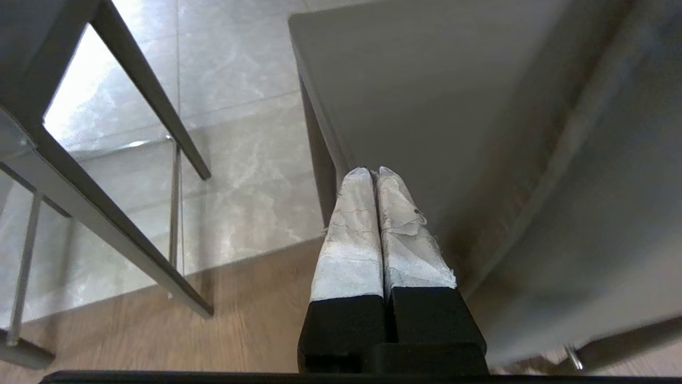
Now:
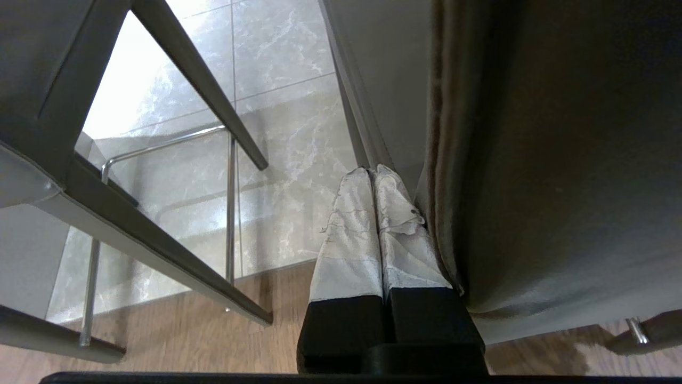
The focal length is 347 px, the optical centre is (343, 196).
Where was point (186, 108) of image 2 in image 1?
[129, 125]
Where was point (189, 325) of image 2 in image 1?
[127, 324]
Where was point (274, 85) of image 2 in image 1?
[218, 106]
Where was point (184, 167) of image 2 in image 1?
[126, 177]
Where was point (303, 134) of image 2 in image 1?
[245, 148]
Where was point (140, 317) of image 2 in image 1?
[73, 322]
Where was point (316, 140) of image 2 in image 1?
[257, 154]
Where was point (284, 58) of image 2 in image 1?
[227, 83]
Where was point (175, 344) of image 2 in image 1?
[112, 344]
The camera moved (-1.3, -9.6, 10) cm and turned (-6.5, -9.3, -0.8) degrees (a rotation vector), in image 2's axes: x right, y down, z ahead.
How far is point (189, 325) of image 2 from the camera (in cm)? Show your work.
In image 1: (127, 324)
Lens distortion: small
Without the rotation = (127, 324) rotated by (6.5, 9.3, 0.8) degrees = (203, 270)
Shift in y = 270 - 325 = -55 px
Pixels from centre = 270 - 196 = 74 px
Depth = (focal length × move down - pixels from centre × move ahead) / shift = (347 × (-9.6) - 74 × 10) / (-55) = (-3331.2 - 740) / (-55) = -4071.2 / (-55) = 74.0 cm
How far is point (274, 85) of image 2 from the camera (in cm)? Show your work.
In image 1: (218, 106)
Lens distortion: small
Without the rotation = (218, 106) rotated by (6.5, 9.3, 0.8) degrees = (277, 66)
Shift in y = 66 - 85 = -19 px
Pixels from centre = 66 - 196 = -130 px
Depth = (focal length × move down - pixels from centre × move ahead) / shift = (347 × (-9.6) - (-130) × 10) / (-19) = (-3331.2 - (-1300)) / (-19) = -2031.2 / (-19) = 106.9 cm
